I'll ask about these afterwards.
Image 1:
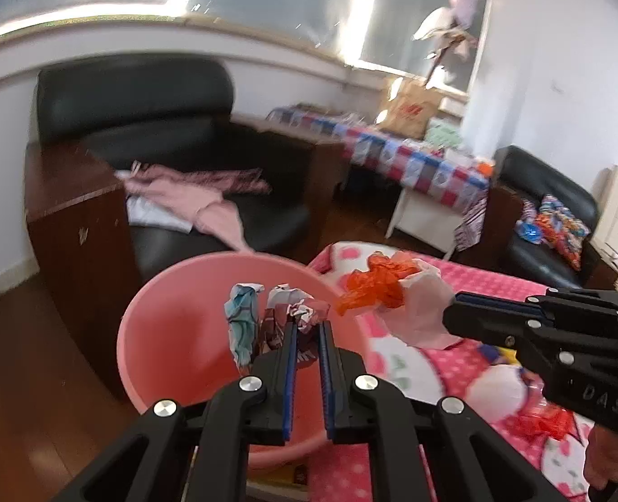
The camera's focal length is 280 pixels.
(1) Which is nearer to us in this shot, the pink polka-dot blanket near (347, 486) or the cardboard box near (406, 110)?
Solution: the pink polka-dot blanket
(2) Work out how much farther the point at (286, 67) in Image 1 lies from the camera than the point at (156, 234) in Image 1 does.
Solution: 89.6 centimeters
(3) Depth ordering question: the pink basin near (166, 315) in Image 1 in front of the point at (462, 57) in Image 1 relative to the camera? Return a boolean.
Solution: true
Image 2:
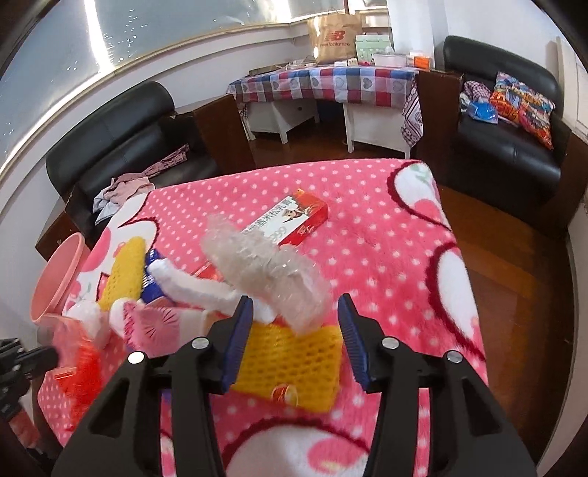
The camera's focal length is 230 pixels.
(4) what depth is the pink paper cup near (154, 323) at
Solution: 12.7 centimeters
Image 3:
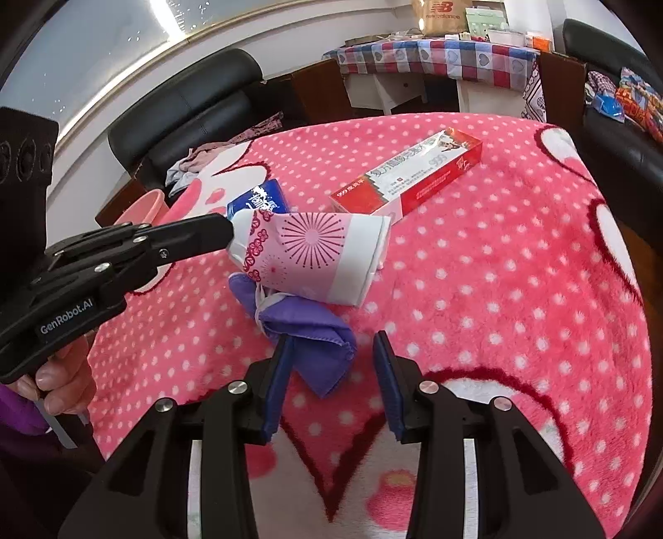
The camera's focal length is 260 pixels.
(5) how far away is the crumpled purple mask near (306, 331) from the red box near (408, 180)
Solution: 12.1 centimeters
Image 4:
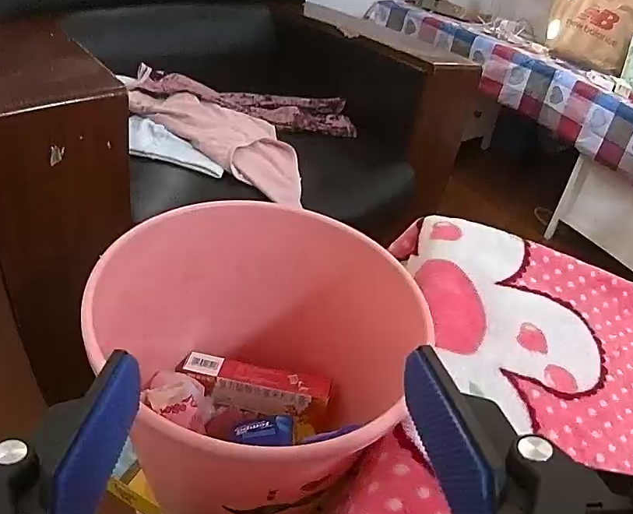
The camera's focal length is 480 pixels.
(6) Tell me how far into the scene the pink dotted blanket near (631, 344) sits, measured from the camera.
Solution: 37.4 centimeters
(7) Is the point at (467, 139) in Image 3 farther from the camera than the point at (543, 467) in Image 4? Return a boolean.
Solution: true
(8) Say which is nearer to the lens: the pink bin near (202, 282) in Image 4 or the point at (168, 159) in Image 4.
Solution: the pink bin near (202, 282) in Image 4
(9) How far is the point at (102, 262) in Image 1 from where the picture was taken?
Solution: 37.4 centimeters
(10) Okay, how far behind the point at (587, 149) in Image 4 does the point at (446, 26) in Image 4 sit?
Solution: 21.2 centimeters
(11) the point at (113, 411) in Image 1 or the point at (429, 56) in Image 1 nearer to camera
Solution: the point at (113, 411) in Image 1
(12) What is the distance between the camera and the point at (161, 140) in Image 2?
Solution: 93.2 centimeters
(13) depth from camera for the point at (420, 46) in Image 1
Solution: 154.5 centimeters
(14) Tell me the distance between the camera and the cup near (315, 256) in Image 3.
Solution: 12.7 centimeters
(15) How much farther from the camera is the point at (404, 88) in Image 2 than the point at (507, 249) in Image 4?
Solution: 30.4 centimeters
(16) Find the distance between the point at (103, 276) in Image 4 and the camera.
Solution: 28.9 centimeters
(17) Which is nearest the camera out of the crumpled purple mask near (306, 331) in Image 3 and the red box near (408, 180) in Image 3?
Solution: the crumpled purple mask
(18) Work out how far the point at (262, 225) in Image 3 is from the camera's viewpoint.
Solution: 13.2 centimeters
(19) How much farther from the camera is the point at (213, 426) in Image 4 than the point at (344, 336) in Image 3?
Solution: 28.3 centimeters
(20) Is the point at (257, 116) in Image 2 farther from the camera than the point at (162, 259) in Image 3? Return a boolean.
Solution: true
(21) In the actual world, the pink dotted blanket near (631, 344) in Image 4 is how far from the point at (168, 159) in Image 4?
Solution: 65.9 centimeters
